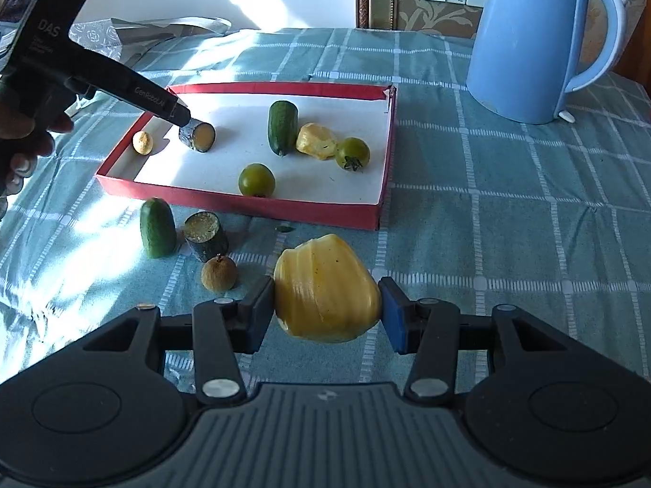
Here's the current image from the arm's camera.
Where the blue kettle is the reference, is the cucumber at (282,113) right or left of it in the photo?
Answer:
left
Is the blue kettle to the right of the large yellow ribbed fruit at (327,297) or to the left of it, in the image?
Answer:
right
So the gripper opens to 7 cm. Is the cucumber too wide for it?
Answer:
no
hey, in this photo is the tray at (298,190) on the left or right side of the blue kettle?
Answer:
left
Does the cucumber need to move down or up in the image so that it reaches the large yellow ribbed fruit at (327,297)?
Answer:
down
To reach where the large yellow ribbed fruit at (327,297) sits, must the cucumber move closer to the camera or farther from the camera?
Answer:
closer
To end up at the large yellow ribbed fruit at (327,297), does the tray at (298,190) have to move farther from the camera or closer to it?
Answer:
closer
